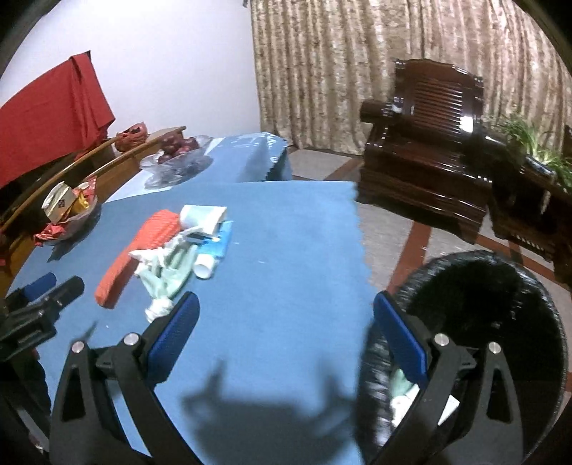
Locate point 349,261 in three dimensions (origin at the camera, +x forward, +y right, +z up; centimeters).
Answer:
(30.2, 8.9, -3.8)

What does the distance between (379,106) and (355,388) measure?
1.19 metres

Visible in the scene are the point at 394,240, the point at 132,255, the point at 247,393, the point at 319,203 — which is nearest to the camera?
the point at 247,393

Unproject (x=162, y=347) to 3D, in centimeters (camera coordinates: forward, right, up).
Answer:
(6.6, -4.7, -4.3)

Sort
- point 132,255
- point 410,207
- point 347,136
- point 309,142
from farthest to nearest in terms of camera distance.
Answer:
point 309,142
point 347,136
point 410,207
point 132,255

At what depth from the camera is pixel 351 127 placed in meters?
1.83

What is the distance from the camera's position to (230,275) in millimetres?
301

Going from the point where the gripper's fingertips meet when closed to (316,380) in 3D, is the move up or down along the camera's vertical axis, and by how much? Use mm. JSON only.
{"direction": "down", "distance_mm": 108}

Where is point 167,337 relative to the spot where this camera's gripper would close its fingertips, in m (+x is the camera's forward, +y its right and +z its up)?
(-0.058, -0.049, -0.004)

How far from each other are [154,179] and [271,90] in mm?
1955

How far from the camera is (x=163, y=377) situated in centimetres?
6.1

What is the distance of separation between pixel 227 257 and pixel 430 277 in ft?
0.95

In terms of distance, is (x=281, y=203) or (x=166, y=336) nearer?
(x=166, y=336)

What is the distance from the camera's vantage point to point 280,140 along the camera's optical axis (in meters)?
0.95

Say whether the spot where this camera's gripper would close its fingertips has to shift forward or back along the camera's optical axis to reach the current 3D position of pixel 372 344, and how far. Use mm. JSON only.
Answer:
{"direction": "forward", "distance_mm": 50}

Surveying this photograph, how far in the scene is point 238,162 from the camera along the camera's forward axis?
66.6cm

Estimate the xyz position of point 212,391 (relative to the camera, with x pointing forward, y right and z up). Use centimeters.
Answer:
(17.6, -7.8, -16.3)

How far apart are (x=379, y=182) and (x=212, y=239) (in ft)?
3.48

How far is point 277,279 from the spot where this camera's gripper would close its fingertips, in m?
0.16

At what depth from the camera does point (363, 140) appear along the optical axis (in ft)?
6.05

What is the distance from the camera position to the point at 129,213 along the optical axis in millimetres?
484

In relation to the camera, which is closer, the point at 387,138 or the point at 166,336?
the point at 166,336

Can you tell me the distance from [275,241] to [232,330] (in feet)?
0.52

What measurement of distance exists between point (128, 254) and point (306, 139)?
218.3cm

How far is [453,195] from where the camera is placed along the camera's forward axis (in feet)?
2.91

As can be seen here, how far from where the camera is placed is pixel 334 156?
6.409ft
